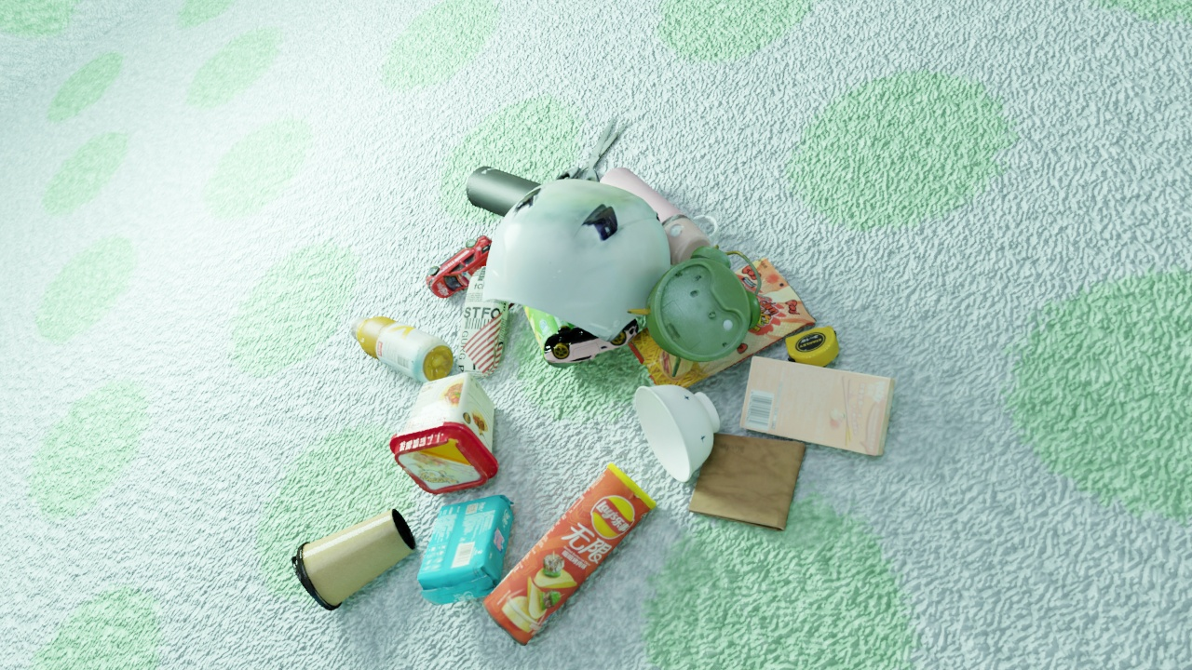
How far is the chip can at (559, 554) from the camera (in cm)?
95.8
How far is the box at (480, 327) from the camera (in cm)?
120.4
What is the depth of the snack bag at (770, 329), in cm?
104.7
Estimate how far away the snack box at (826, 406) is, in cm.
93.7
